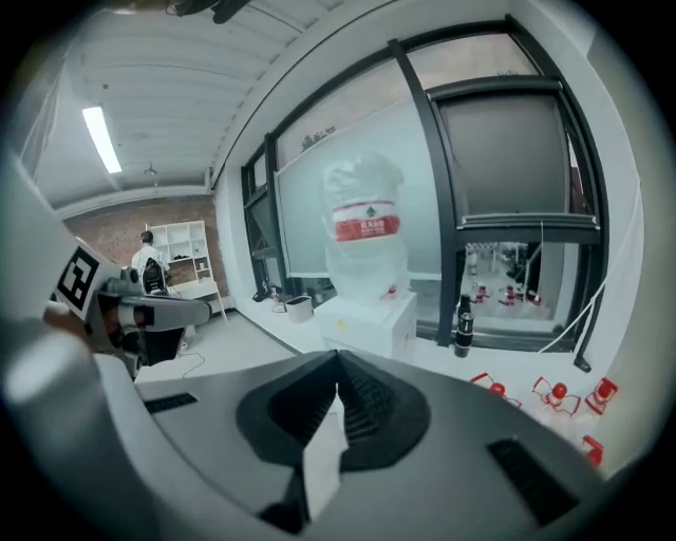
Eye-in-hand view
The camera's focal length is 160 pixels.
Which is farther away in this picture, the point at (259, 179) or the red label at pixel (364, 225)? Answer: the point at (259, 179)
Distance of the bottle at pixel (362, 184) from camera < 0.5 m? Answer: yes
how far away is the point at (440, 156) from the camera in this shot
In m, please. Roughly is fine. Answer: approximately 0.6 m
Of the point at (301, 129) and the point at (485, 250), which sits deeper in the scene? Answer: the point at (301, 129)
